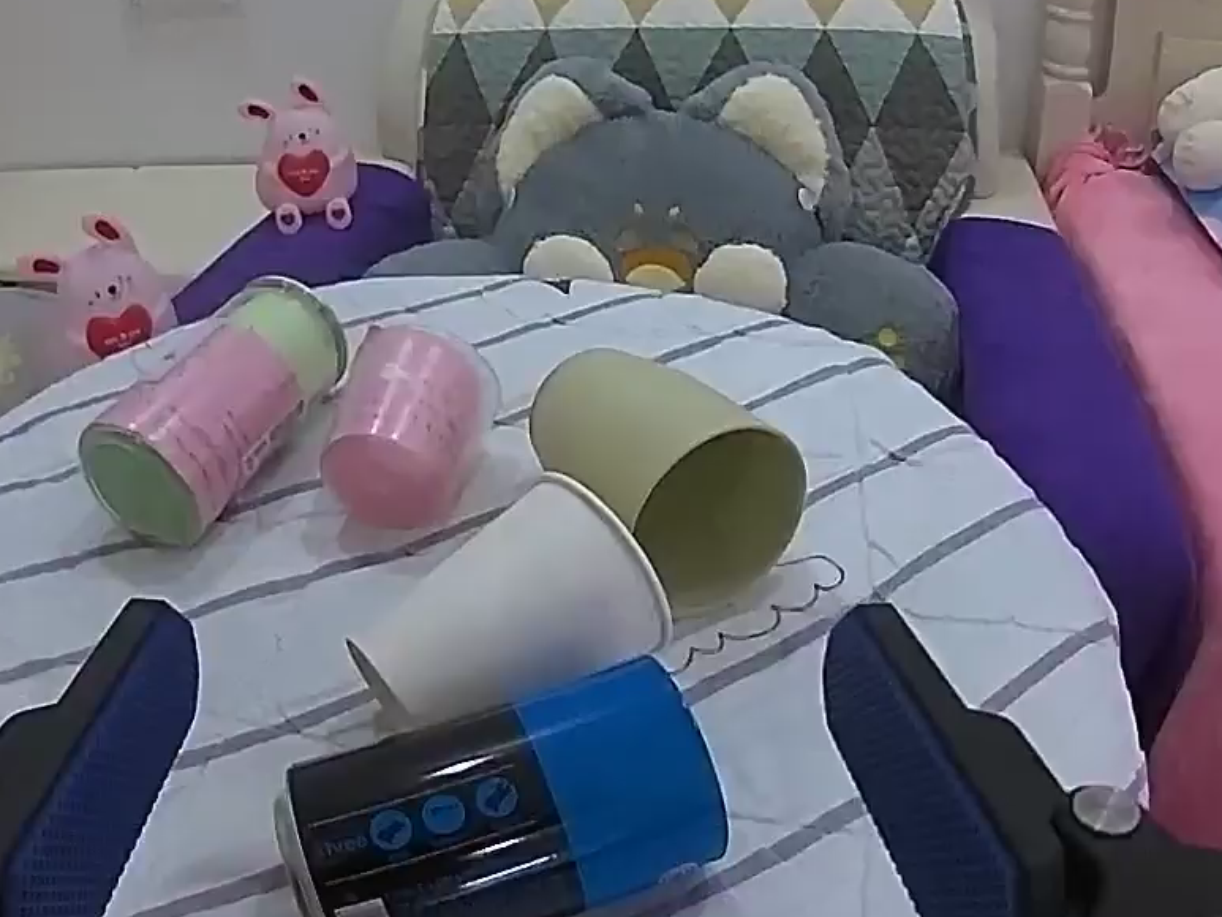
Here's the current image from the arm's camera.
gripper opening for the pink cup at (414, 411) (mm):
61
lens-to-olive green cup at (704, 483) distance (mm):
367
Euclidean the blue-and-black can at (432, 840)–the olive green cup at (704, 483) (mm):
191
